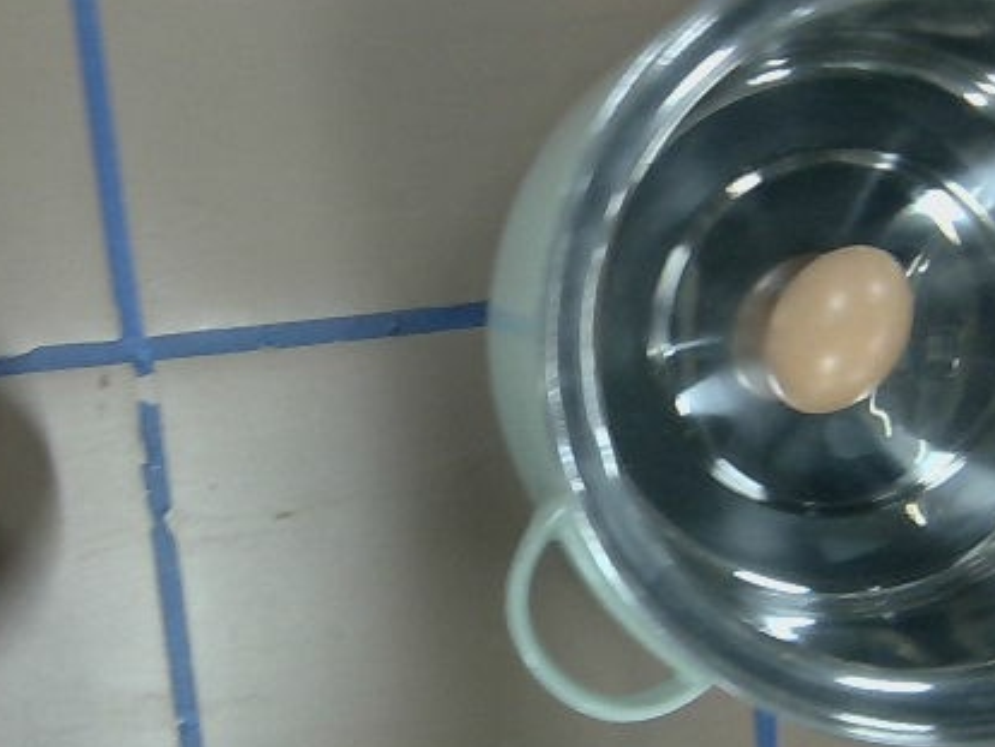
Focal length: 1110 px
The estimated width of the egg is 2in.
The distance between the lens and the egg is 15in.
